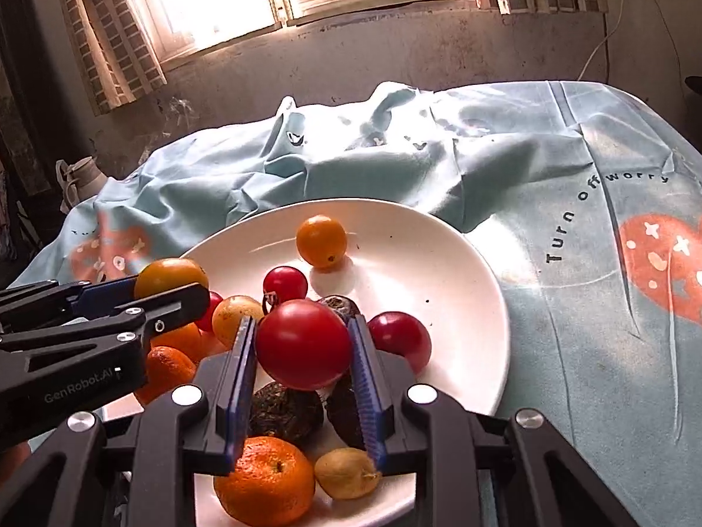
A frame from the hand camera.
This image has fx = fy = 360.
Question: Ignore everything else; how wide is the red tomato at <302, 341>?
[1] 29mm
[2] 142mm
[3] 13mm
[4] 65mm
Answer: [1] 29mm

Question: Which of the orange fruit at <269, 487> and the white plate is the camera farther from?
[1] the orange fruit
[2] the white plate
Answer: [2] the white plate

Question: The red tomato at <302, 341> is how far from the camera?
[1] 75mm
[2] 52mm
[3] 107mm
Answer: [3] 107mm

